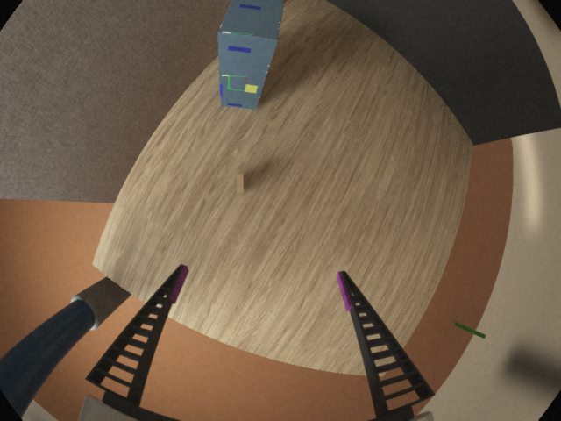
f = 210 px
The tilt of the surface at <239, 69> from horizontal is 90 deg.
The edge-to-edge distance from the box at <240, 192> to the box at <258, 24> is 14 centimetres.
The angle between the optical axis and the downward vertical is 13 deg.
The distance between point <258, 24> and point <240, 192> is 25 centimetres.
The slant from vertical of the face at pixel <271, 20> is 90 deg.
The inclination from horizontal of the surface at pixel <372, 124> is 0 deg.
